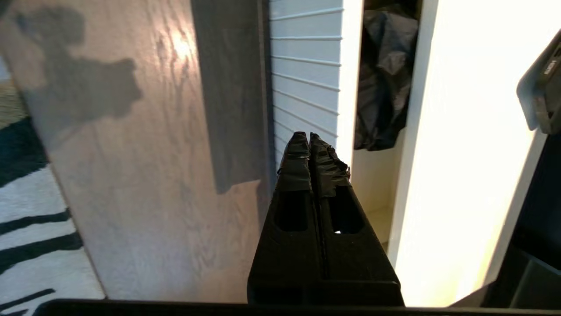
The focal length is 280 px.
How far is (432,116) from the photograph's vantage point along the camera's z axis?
304 millimetres

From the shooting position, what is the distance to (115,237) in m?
0.624

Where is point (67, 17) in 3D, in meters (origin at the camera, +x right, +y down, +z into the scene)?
(-0.359, -0.237, 0.467)

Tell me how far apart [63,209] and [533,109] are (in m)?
0.810

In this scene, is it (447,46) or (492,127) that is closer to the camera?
(447,46)

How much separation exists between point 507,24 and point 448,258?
334mm

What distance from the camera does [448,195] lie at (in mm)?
374

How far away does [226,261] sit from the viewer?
30.74 inches

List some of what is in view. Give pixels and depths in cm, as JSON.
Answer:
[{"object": "umbrella", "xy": [385, 79], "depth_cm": 30.7}]

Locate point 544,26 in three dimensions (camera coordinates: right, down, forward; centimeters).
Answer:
(31.2, -15.7, 33.2)

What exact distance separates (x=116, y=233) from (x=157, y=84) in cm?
34.2

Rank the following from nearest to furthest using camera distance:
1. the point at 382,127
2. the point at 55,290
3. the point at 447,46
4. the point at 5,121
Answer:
the point at 447,46 → the point at 382,127 → the point at 5,121 → the point at 55,290

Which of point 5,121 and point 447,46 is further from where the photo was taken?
point 5,121

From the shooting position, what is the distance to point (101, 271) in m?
0.634

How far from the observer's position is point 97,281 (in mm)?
634

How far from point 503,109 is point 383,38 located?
202mm

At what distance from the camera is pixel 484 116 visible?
13.63 inches

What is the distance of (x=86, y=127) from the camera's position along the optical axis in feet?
1.744
